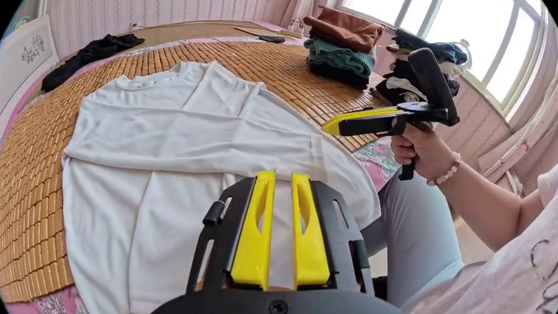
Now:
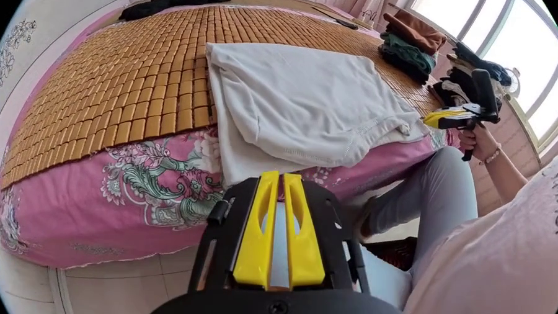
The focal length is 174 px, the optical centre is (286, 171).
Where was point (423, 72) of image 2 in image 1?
[360, 76]
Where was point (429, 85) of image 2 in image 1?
[371, 88]
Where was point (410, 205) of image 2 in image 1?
[374, 240]
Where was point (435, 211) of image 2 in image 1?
[403, 252]
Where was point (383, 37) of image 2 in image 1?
[308, 46]
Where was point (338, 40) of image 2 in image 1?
[252, 64]
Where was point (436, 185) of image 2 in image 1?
[399, 219]
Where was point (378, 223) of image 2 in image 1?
hidden
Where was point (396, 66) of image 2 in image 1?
[328, 76]
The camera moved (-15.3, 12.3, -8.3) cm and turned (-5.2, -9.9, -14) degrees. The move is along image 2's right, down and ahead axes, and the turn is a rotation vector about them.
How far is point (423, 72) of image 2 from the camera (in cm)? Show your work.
Same point in image 1: (360, 76)
Lens distortion: too large to triangulate
Estimated depth ≈ 57.1 cm
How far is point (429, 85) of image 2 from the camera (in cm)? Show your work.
Same point in image 1: (371, 88)
Lens distortion: too large to triangulate
Estimated depth ≈ 62.6 cm
